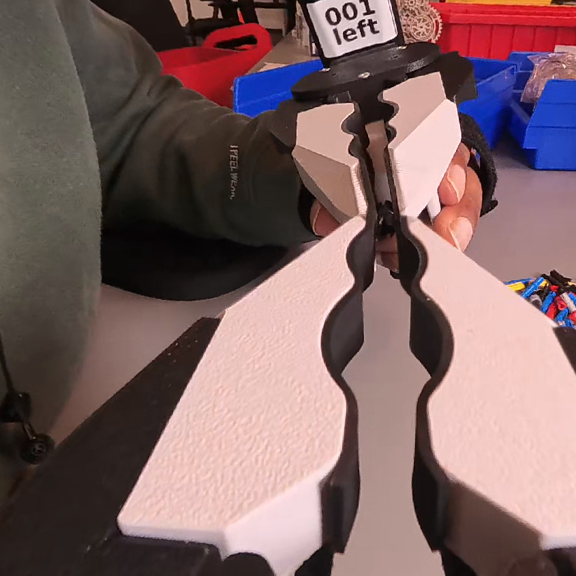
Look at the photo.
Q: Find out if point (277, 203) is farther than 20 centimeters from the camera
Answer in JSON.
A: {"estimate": true}
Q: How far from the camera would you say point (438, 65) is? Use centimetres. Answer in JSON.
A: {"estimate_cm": 23}
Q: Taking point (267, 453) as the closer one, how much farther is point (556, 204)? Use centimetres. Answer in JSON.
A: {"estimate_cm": 42}
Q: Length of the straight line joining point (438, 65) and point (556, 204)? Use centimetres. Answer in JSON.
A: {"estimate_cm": 33}
